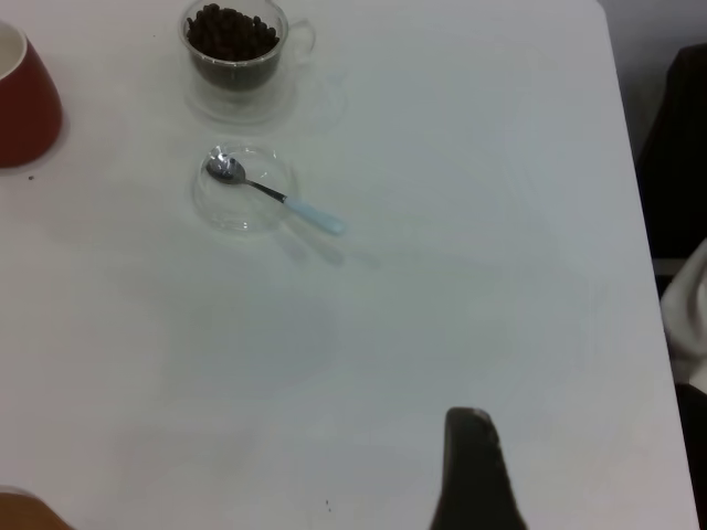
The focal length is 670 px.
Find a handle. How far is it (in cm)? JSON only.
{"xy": [333, 225], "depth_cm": 54.5}
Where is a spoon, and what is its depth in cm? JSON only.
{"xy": [224, 168], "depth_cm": 56.0}
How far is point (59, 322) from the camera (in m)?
0.487
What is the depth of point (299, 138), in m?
0.594
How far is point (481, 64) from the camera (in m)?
0.661
